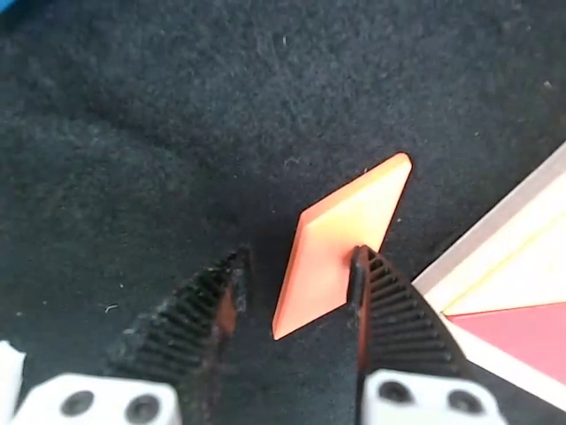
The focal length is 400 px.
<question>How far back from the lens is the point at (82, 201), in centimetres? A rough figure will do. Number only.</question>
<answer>12</answer>
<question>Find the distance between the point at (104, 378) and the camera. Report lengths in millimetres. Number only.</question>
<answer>78</answer>
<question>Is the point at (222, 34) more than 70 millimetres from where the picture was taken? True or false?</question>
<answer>true</answer>
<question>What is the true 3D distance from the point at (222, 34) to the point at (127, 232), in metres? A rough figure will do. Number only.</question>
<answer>0.07</answer>
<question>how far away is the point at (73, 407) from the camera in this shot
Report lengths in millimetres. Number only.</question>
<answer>74</answer>
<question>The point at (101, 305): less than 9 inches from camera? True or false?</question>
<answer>true</answer>
